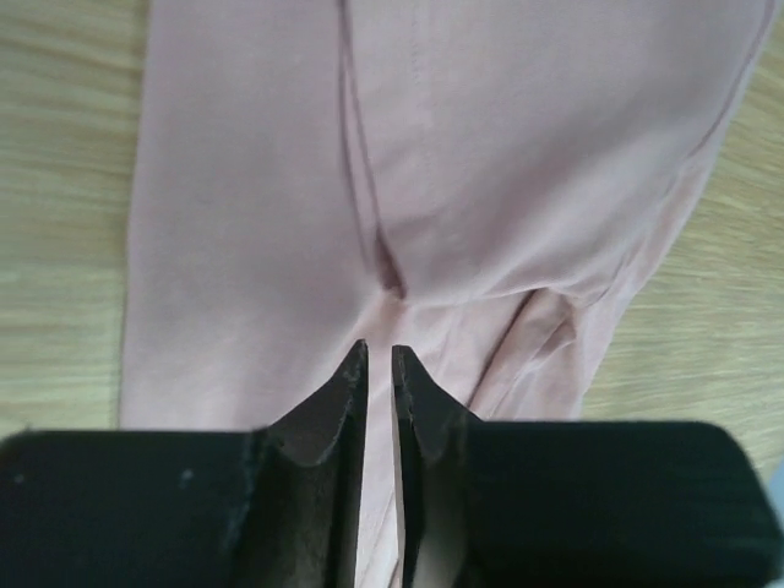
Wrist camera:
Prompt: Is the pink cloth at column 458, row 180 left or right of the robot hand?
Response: The answer is right.

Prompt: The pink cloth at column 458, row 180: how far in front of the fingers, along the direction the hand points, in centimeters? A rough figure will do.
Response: Close to 6 cm.

